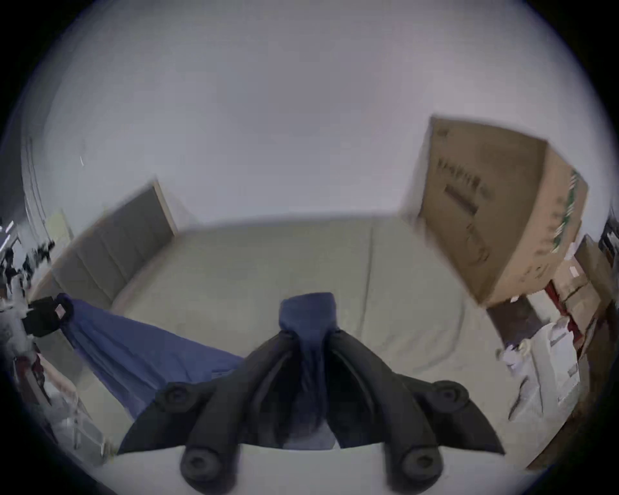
**Which of pixel 360,106 and pixel 293,233 is at the front, depth-wise?
(1) pixel 293,233
(2) pixel 360,106**
2

**need distance pixel 301,230 to pixel 454,200
(1) 47.6cm
(2) 72.3cm**
2

**the depth at pixel 454,200?
(1) 51.9cm
(2) 31.1cm**
1

